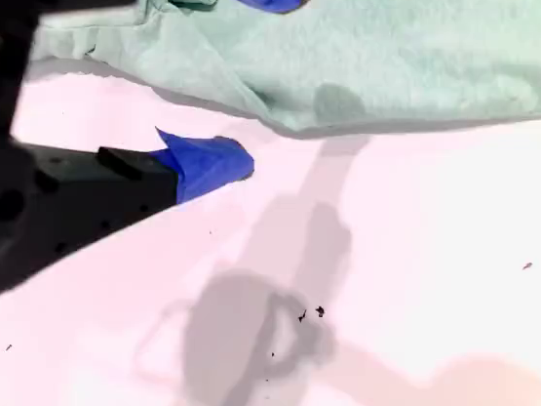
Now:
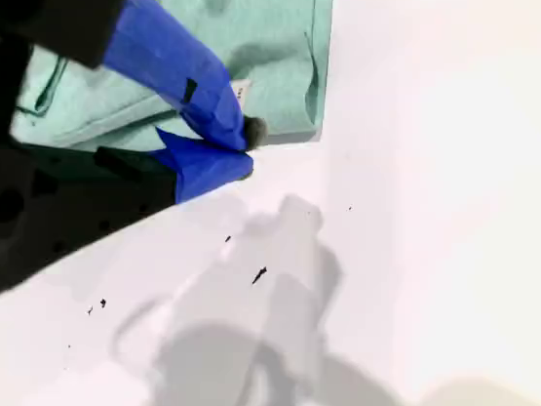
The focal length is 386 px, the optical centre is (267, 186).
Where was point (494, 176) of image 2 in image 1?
out of view
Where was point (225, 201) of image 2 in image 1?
[506, 214]
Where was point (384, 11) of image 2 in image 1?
out of view
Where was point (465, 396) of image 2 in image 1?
out of view
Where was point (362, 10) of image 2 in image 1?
out of view
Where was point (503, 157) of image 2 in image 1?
out of view
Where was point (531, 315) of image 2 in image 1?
out of view
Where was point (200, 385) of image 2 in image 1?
out of view
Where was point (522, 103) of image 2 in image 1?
out of view
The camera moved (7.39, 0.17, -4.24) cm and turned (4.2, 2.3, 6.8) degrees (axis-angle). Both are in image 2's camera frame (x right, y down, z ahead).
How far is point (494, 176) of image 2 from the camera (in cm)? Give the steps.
Match in image 1: out of view, so can't triangulate
Estimated depth ≈ 9.7 cm
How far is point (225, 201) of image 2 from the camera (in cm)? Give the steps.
Match in image 1: (506, 214)
Lens distortion: small
Corrected for the turn = (506, 214) rotated by (-4.2, -2.3, -6.8) degrees = (490, 214)
Shift in x = 490 − 225 = 265 px
Pixels from centre = 490 − 267 = 223 px
Depth = (focal length × move right − pixels from centre × move ahead) ÷ shift = (386 × 7.39 − 223 × (-4.24)) ÷ 265 = (2852.54 − (-945.52)) ÷ 265 = 3798.06 ÷ 265 = 14.3 cm
